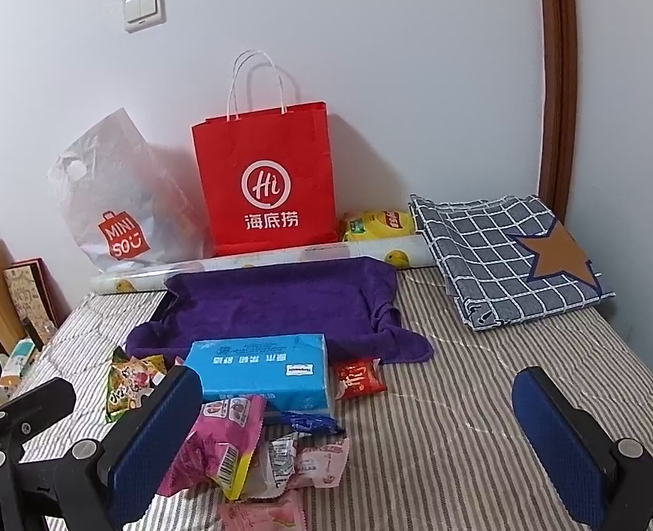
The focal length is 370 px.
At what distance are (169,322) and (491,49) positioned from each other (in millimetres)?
738

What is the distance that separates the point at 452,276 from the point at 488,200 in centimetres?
32.2

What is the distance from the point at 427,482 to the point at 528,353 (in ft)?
0.716

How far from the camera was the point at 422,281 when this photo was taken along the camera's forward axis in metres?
0.580

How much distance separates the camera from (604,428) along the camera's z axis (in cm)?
27.8

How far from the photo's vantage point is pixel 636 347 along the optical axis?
455 millimetres

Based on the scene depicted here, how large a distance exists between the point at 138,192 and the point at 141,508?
23.62 inches

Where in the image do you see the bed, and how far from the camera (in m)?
(486, 448), 0.297 m

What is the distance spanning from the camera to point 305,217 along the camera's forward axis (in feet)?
2.064

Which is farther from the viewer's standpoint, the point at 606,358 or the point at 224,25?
the point at 224,25

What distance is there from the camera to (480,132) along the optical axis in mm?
661

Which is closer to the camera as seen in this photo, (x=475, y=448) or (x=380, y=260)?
(x=475, y=448)

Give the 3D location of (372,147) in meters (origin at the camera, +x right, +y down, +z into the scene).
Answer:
(0.085, -0.225, 0.683)

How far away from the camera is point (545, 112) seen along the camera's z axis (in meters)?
0.622

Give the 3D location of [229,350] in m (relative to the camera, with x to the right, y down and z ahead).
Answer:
(-0.105, 0.090, 0.382)

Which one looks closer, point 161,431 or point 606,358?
point 161,431

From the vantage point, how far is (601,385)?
326mm

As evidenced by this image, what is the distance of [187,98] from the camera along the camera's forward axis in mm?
625
